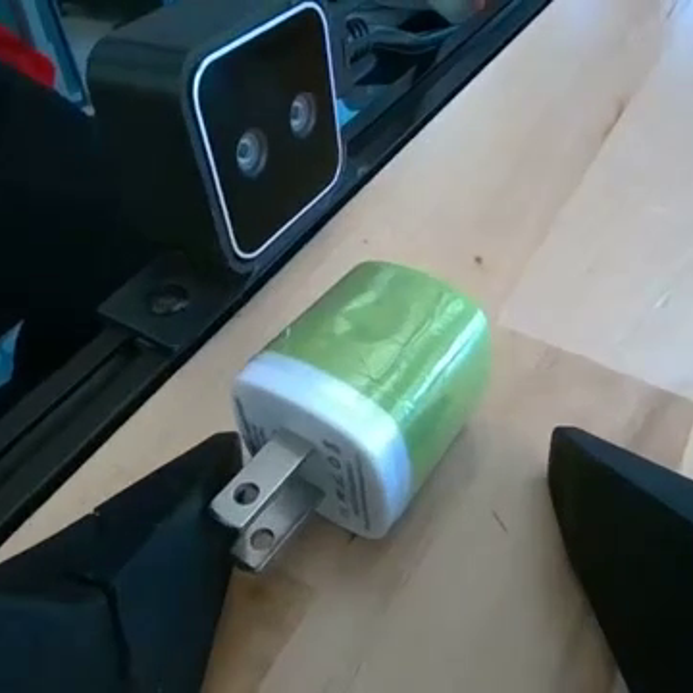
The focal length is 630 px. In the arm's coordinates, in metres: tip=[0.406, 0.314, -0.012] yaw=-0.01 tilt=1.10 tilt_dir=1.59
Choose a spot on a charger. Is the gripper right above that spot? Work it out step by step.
Charger: pixel (360, 387)
Going straight down, the gripper lands at: (410, 452)
Gap right in the image ≈ -0.007 m
Gap up in the image ≈ -0.009 m, after correcting for the viewing angle (in raw pixels, the point is above the landing spot)
Image right, in the arm's axes = (cos(yaw), sin(yaw)) = (cos(-0.01), sin(-0.01)) = (1.000, -0.010)
Image up, in the arm's axes = (-sin(yaw), cos(yaw)) = (0.010, 1.000)
Move = gap right × image right + gap up × image up = -0.007 × (1.000, -0.010) + (-0.009) × (0.010, 1.000) = (-0.007, -0.009) m
New position = tip + move = (0.406, 0.314) + (-0.007, -0.009) = (0.399, 0.305) m
Length of the move = √((-0.007)² + (-0.009)²) = 0.011 m
Lined up (within 0.02 m)? 0.011 < 0.02, so yes
